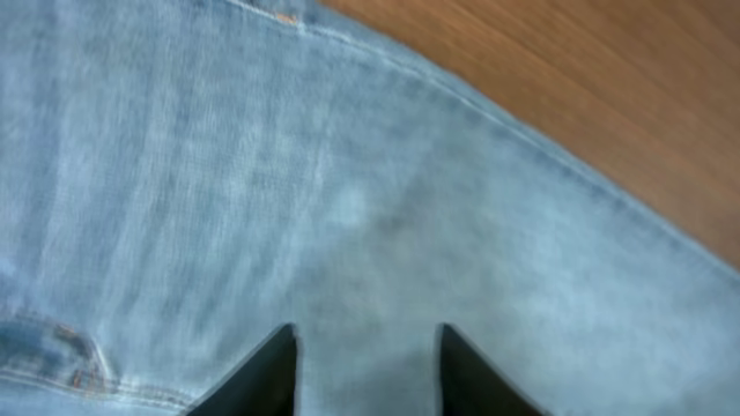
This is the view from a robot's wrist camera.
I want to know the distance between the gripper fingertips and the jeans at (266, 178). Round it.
About 5 in from the jeans.
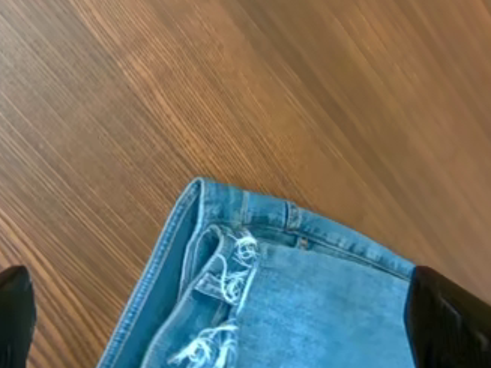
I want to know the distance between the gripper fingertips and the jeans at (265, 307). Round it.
About 11 in from the jeans.
